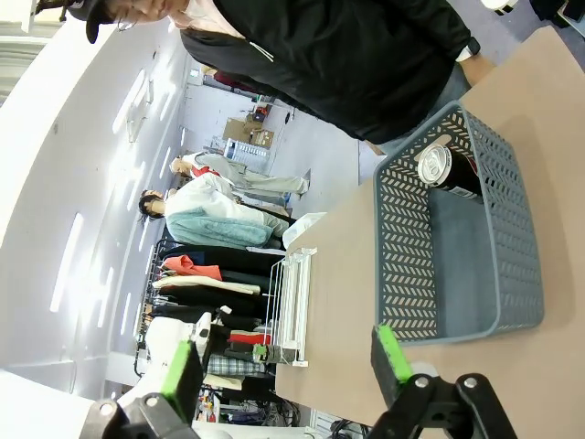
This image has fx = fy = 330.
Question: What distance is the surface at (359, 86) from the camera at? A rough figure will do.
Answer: approx. 65 centimeters

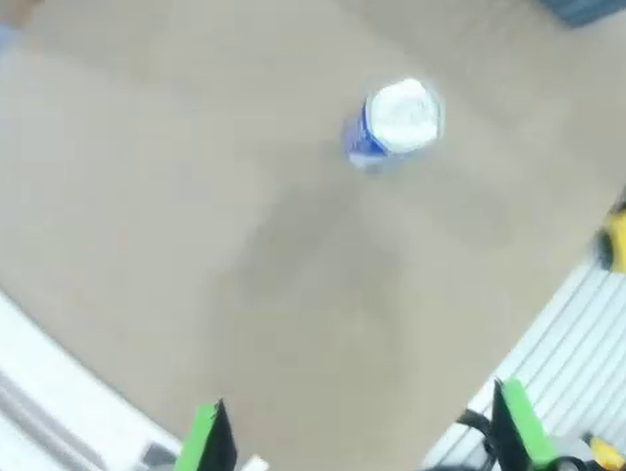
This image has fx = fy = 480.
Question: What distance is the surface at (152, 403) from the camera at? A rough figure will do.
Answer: approx. 42 centimeters

